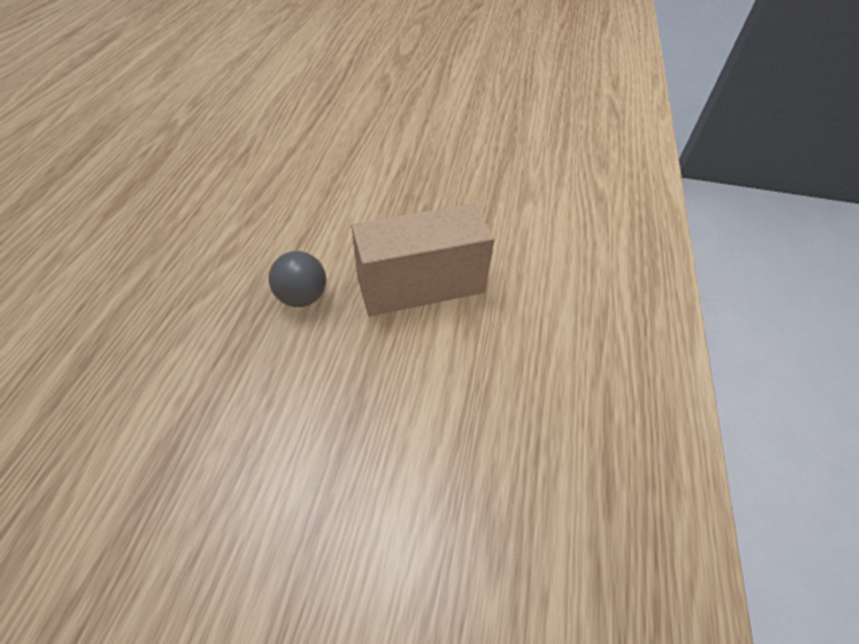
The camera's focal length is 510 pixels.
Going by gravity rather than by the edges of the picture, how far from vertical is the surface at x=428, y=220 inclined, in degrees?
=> 90
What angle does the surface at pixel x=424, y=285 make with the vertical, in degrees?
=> 0
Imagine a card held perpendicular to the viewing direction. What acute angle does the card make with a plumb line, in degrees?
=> 52
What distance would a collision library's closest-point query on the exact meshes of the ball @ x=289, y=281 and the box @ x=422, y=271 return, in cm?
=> 2.4
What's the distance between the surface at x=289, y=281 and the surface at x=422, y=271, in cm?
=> 9.5
